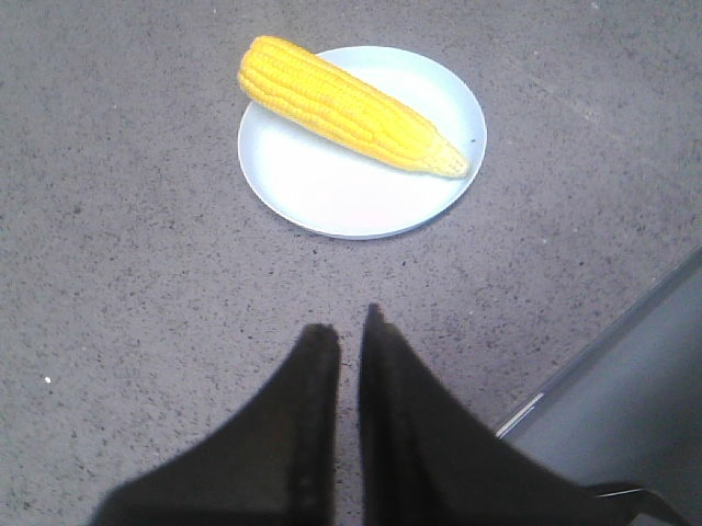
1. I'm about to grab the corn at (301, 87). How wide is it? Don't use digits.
Two inches.
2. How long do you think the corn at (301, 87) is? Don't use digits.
Seven inches.
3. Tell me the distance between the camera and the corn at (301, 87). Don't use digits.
Fifteen inches.
